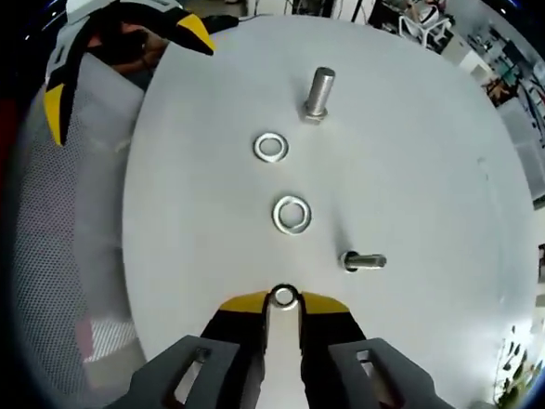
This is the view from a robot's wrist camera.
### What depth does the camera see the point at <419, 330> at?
About 5.5in.

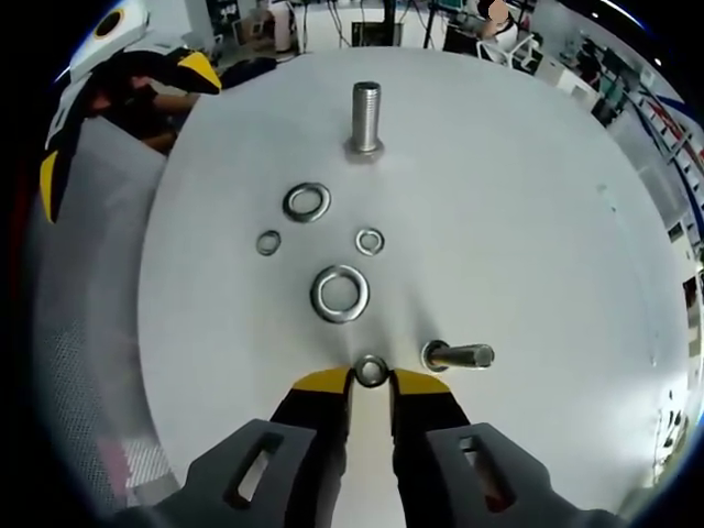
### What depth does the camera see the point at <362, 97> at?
About 4.8in.

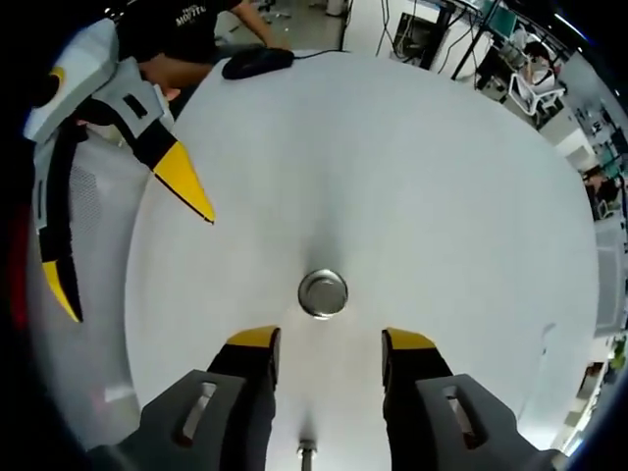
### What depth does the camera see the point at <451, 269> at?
About 6.7in.

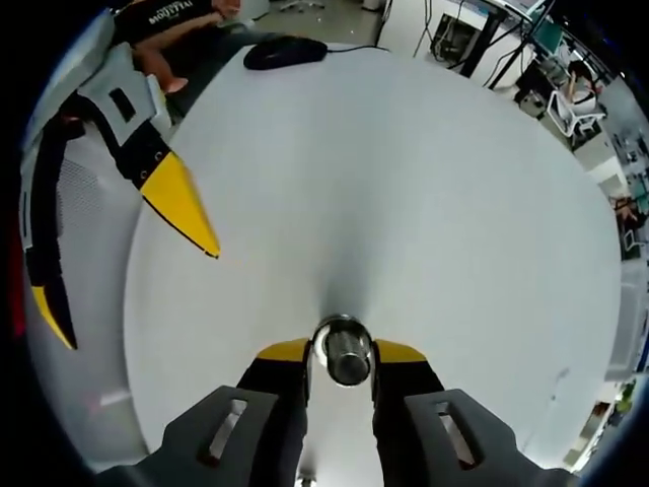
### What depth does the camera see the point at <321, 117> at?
About 7.1in.

